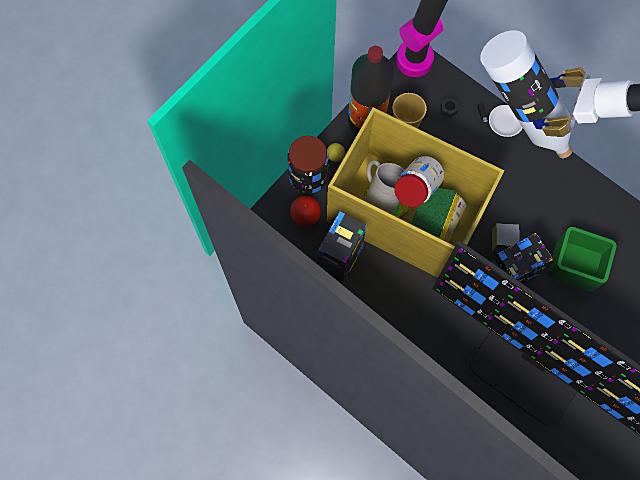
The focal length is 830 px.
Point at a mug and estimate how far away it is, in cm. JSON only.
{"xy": [381, 191], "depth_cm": 173.4}
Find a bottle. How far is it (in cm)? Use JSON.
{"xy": [369, 86], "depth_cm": 172.8}
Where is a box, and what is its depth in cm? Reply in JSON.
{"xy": [341, 246], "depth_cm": 169.9}
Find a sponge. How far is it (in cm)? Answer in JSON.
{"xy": [436, 212], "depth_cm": 178.1}
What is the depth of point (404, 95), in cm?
188.0
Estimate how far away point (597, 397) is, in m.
1.653
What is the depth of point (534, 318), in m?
1.516
